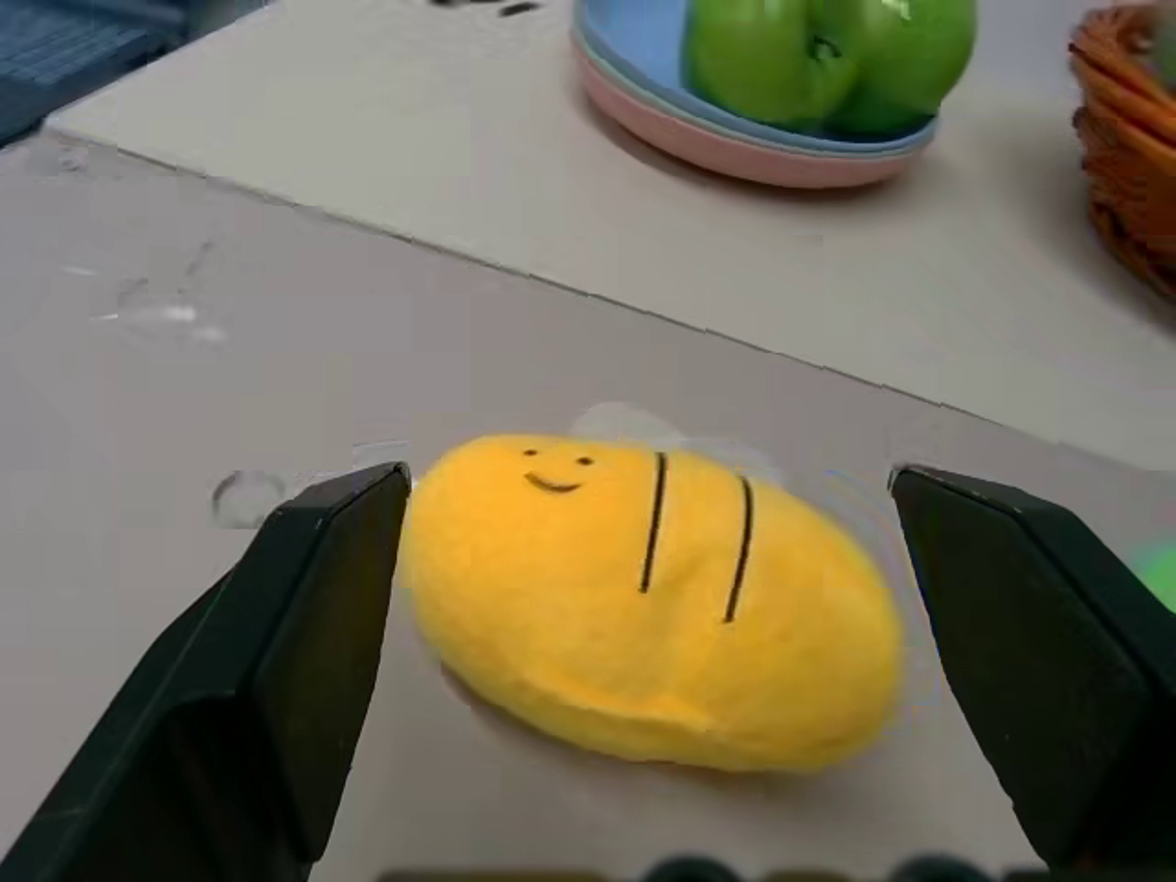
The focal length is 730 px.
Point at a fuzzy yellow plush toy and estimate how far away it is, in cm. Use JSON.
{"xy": [651, 605], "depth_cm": 13.6}
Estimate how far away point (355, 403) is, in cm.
21.4
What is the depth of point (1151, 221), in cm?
29.8
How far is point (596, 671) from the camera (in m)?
0.135
